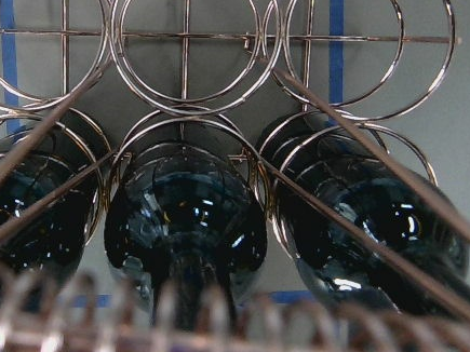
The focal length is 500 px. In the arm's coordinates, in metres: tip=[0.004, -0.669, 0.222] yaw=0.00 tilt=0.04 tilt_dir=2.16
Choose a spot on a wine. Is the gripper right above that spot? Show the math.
Wine: pixel (185, 221)
Spot straight below the gripper: (195, 303)
Gap right in the picture ~ -0.002 m
Gap up in the picture ~ 0.019 m
Picture right, in the arm's axes = (cos(yaw), sin(yaw)) = (cos(0.00), sin(0.00)) = (1.000, 0.000)
Picture up, in the arm's axes = (-sin(yaw), cos(yaw)) = (0.000, 1.000)
Move = gap right * picture right + gap up * picture up = -0.002 * (1.000, 0.000) + 0.019 * (0.000, 1.000) = (-0.002, 0.019) m
New position = tip + move = (0.004, -0.669) + (-0.002, 0.019) = (0.002, -0.650) m
Length of the move = sqrt((-0.002)**2 + 0.019**2) = 0.019 m
Lined up (within 0.02 m)? 0.019 < 0.02, so yes
